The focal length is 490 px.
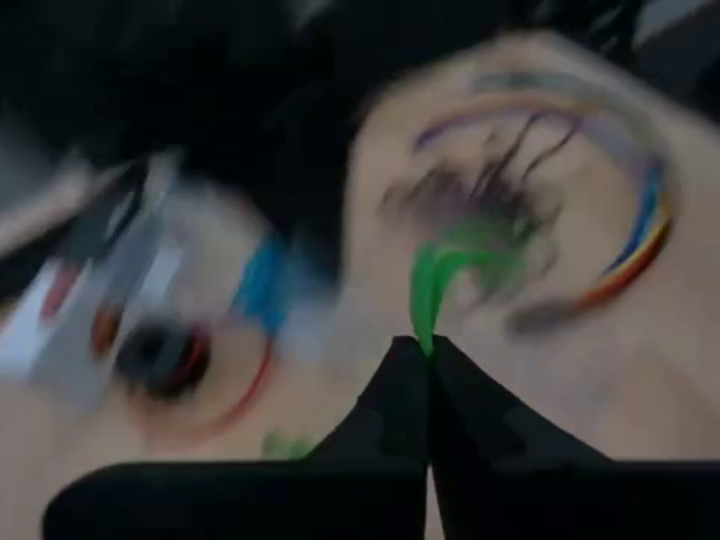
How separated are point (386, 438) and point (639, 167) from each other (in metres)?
0.389

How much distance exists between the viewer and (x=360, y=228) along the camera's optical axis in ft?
1.443

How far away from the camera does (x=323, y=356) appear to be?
375mm

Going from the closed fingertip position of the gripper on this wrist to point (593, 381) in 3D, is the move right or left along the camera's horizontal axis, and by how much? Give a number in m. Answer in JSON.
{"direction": "right", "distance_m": 0.129}

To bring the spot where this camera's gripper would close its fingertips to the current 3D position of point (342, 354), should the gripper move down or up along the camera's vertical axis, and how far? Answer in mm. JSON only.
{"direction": "down", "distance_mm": 44}

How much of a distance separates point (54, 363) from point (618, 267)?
1.410 feet

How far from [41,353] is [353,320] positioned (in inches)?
9.52

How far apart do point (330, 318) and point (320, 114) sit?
242 mm

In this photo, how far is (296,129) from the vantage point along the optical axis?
6.77 inches

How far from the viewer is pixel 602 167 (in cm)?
38.6

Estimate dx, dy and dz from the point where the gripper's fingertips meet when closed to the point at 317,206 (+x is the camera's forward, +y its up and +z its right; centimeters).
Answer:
(7.9, 4.4, -3.2)

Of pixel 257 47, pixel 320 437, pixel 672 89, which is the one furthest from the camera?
pixel 672 89

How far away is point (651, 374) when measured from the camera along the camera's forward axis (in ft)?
0.932

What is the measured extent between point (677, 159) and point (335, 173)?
31.3 cm

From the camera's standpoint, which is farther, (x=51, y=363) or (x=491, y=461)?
(x=51, y=363)

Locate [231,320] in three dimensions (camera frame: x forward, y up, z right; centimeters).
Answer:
(43.0, -4.4, -11.1)

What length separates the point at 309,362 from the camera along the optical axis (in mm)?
376

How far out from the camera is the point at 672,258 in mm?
320

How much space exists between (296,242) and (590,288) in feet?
0.742

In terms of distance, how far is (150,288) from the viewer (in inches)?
15.10

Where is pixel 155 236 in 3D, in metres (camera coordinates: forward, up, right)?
(0.411, 0.028, -0.169)

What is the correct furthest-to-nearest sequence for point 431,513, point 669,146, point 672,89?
point 672,89 > point 669,146 > point 431,513

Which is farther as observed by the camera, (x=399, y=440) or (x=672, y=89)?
(x=672, y=89)

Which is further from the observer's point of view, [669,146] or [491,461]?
[669,146]

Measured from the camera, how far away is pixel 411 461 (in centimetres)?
5.7

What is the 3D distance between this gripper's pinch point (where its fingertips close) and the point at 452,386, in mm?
28

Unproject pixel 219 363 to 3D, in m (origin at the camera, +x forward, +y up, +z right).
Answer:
(0.407, -0.078, -0.115)
